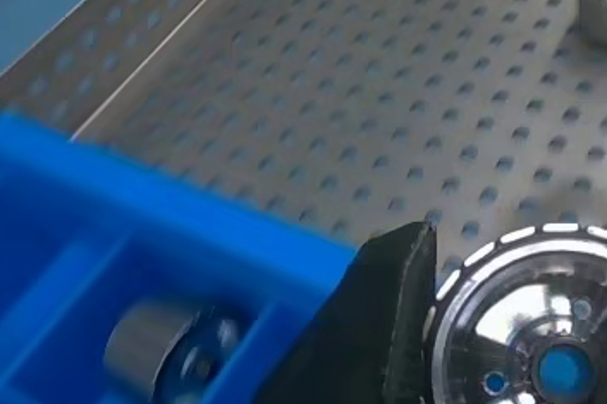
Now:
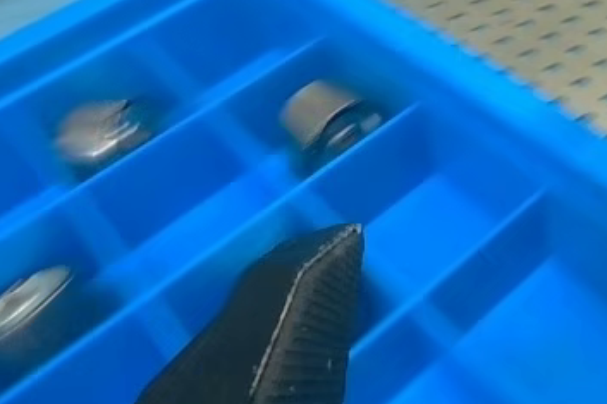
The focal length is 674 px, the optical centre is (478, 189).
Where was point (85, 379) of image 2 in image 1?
out of view
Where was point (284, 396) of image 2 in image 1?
on the gripper
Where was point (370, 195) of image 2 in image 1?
out of view
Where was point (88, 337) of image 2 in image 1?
out of view
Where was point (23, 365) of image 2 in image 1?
out of view
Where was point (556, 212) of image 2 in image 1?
hidden
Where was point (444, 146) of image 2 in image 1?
hidden
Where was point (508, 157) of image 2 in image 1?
hidden
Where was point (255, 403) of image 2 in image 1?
on the gripper
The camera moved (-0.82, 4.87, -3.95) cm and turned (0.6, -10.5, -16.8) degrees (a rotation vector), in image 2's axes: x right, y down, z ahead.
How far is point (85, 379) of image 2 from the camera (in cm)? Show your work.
Match in image 1: out of view, so can't triangulate
Depth ≈ 17.9 cm
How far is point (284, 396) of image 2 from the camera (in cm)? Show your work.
Match in image 1: it moves with the camera, so can't triangulate
Depth ≈ 6.9 cm
